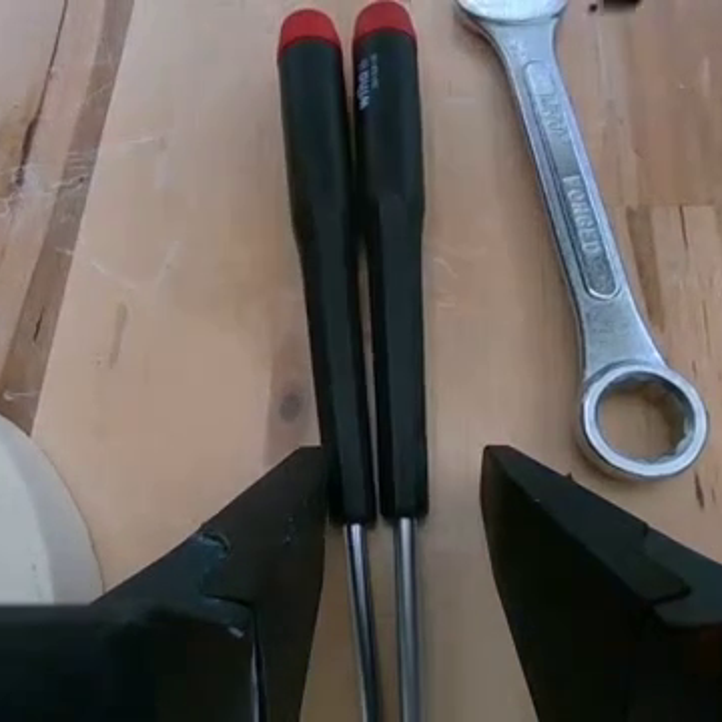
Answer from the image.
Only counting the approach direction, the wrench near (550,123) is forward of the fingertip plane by 5 centimeters.
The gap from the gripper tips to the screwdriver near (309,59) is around 9 centimeters.
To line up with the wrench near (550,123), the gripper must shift right.
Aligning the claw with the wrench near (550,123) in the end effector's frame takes 3 centimeters to the right and 6 centimeters up.
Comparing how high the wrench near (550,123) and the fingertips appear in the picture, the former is higher.
